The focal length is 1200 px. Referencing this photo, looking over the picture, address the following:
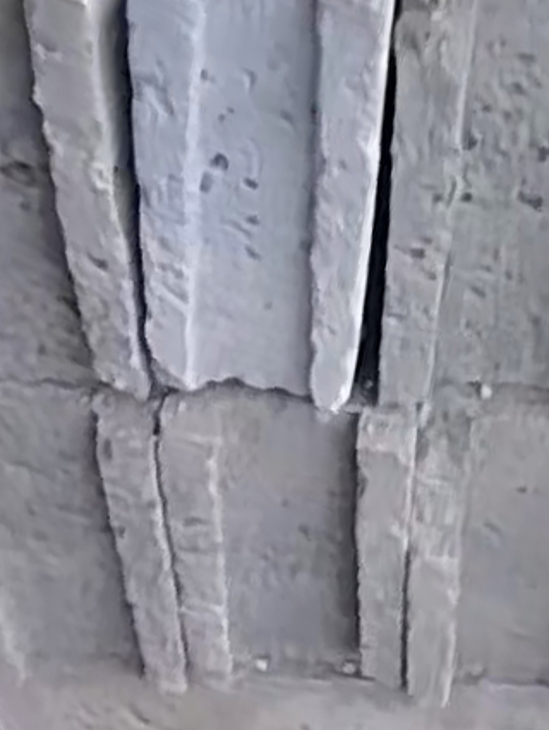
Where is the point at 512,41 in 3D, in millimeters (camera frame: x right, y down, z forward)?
(88, -120, 445)

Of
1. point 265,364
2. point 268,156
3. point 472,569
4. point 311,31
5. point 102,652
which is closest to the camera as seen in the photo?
point 311,31

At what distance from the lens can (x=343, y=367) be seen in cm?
52.1

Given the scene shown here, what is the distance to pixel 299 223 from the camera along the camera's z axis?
1.617 feet

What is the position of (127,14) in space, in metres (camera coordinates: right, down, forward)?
(-0.054, -0.129, 0.446)

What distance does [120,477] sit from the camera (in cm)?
56.7

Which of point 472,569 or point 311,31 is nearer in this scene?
point 311,31

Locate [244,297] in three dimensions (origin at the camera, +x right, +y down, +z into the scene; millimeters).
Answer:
(-13, -29, 523)

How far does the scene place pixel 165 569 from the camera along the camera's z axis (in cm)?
61.4

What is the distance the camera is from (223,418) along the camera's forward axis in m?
0.575

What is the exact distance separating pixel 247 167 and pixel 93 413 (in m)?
0.160

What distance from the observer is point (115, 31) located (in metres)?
0.450

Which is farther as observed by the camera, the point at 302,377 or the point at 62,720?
the point at 62,720

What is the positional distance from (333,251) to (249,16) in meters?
0.102

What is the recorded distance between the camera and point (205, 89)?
1.508 ft

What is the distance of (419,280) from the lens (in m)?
0.504

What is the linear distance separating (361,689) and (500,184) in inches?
13.01

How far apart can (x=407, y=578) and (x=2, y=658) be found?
0.840ft

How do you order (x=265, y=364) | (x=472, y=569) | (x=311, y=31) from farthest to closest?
(x=472, y=569) → (x=265, y=364) → (x=311, y=31)

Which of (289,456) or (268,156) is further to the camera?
(289,456)

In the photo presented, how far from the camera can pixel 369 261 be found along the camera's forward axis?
1.688ft

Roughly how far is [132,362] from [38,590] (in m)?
0.194

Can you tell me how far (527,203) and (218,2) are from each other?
0.156m
